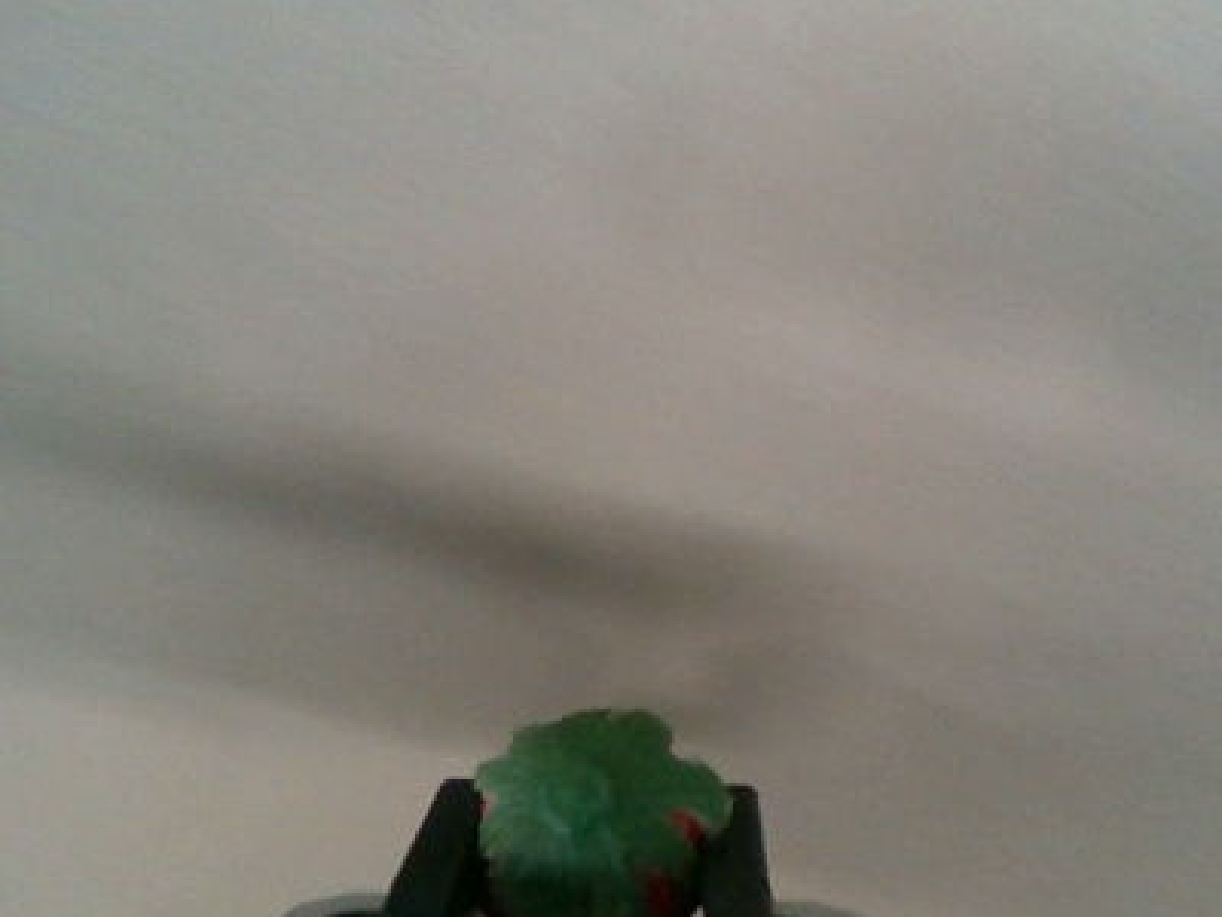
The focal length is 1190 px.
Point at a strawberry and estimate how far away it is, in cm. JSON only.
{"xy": [594, 832], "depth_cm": 13.6}
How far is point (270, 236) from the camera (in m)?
0.164
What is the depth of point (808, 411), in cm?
16.3
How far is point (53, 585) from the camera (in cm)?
19.2
